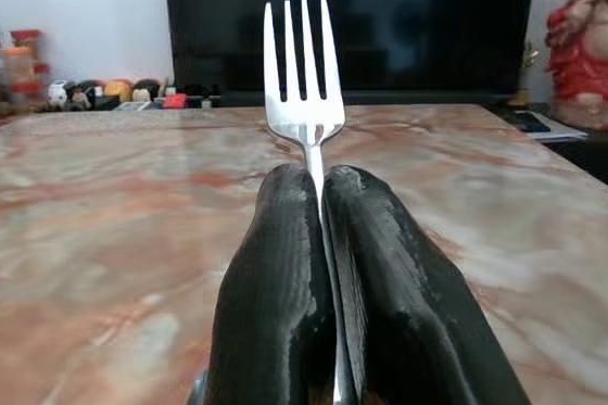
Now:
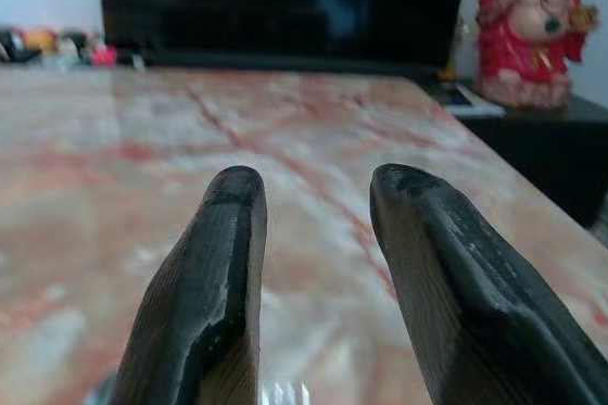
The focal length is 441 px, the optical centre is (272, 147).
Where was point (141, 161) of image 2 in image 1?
[220, 186]
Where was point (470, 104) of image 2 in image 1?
[547, 129]
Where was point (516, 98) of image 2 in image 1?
[599, 120]
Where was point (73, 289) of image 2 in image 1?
[167, 296]
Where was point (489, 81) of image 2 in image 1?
[566, 105]
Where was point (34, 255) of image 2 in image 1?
[130, 267]
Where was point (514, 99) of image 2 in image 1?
[597, 121]
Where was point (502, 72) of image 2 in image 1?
[580, 94]
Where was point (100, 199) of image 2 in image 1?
[185, 219]
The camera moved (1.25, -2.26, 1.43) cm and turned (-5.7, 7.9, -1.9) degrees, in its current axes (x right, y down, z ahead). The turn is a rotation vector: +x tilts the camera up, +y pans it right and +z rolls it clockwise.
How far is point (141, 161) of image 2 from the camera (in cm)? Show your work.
Same point in image 1: (220, 186)
Lens distortion: small
With the camera's turn undone = (220, 186) rotated by (5.7, -7.9, 1.9) degrees = (157, 140)
Shift in y = 140 - 161 = -21 px
Pixels from centre = 140 - 147 = -7 px
Depth = (focal length × move down - pixels from centre × move ahead) / shift = (441 × (-2.26) - (-7) × 1.43) / (-21) = (-996.66 - (-10.01)) / (-21) = -986.65 / (-21) = 47.0 cm
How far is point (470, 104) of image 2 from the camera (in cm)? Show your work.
Same point in image 1: (547, 129)
Lens distortion: small
With the camera's turn undone = (547, 129) rotated by (5.7, -7.9, 1.9) degrees = (472, 95)
Shift in y = 95 - 104 = -9 px, too small to triangulate
Estimated depth ≈ 116.2 cm
